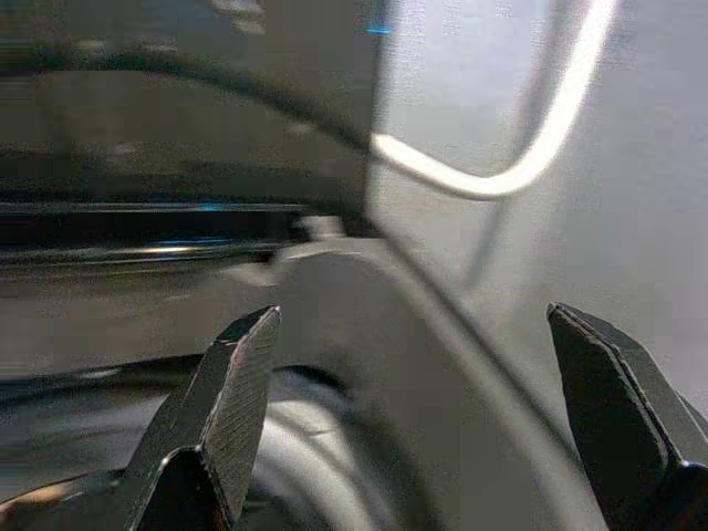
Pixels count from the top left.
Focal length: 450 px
**Question:** How much farther away does the spot at column 277, row 77 sit than the spot at column 240, row 329?
A. 11.8 cm B. 16.6 cm
**Answer:** B

**Question:** Which one's nearer, the spot at column 260, row 391 or the spot at column 651, row 449?
A. the spot at column 651, row 449 B. the spot at column 260, row 391
**Answer:** A

**Question:** Is the spot at column 347, row 441 nearer the camera than the spot at column 576, row 441, or is it the reverse?
A. the spot at column 576, row 441 B. the spot at column 347, row 441
**Answer:** A

